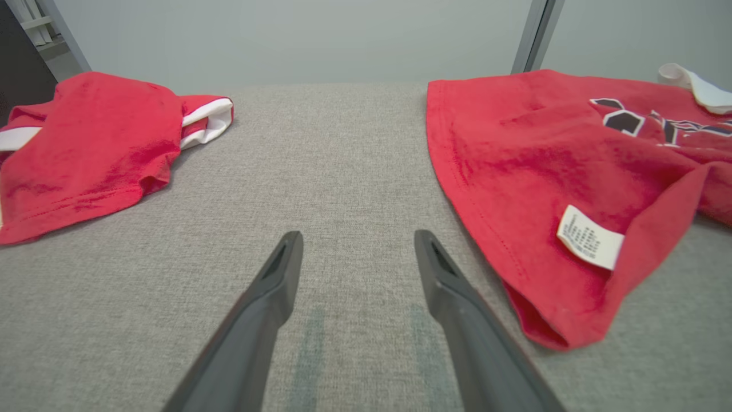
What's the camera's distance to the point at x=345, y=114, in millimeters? roughly 278 mm
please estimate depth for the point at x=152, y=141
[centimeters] roughly 21.0 cm
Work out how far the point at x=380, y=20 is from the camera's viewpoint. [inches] roughly 22.0 in
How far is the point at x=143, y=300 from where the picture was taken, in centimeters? roughly 14.3 cm
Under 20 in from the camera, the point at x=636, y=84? yes
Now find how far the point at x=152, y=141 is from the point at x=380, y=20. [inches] roughly 20.6 in
